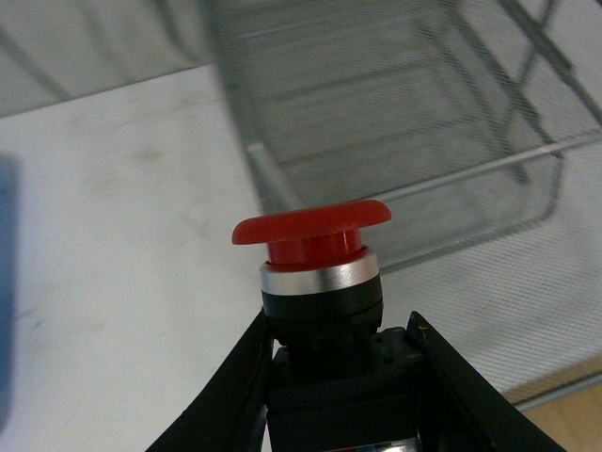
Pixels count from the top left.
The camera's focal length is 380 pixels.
Is point (x=131, y=120) farther from the camera than the button seen at (x=320, y=273)?
Yes
camera to point (x=182, y=380) distance pls
Looks like 32.6 cm.
Point (x=95, y=96) vs point (x=357, y=250), which is nearer the lens?
Point (x=357, y=250) is closest.
